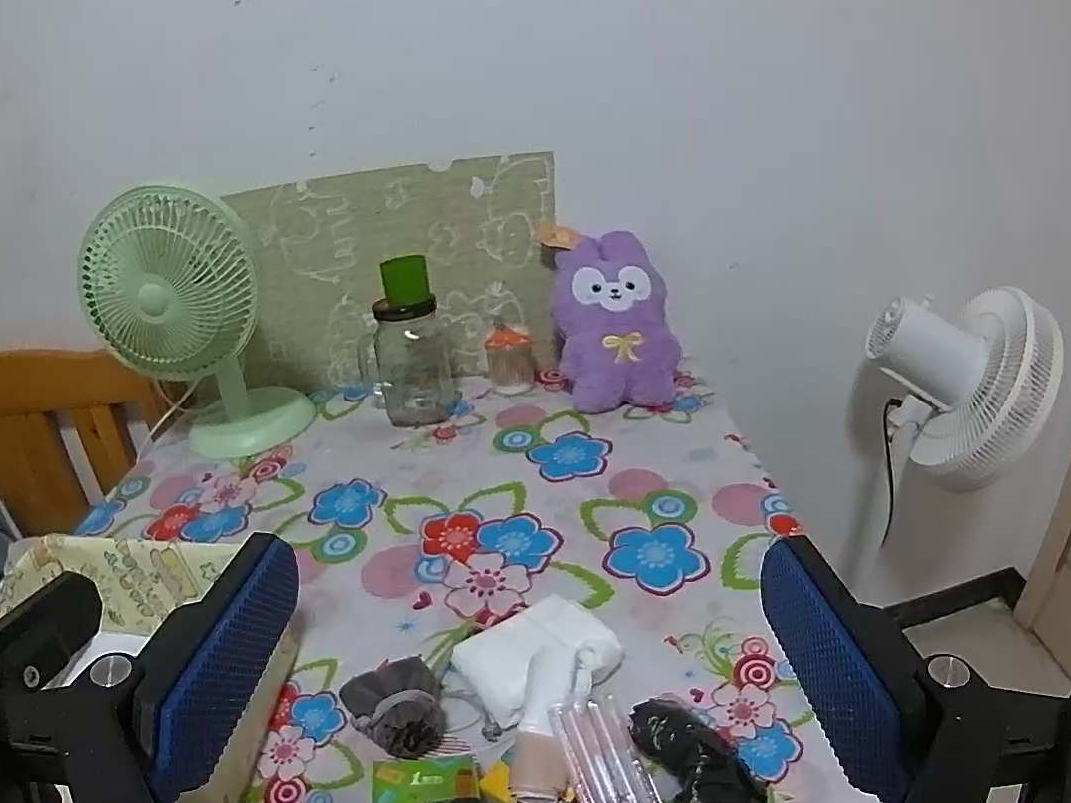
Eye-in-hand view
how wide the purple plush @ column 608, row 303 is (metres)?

Roughly 0.122 metres

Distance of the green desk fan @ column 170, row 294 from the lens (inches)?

Roughly 20.9 inches

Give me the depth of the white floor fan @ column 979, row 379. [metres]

Roughly 0.623 metres

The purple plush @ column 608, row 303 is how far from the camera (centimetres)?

Roughly 68.3 centimetres

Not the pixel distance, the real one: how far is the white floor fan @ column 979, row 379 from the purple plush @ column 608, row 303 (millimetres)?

Roughly 490 millimetres

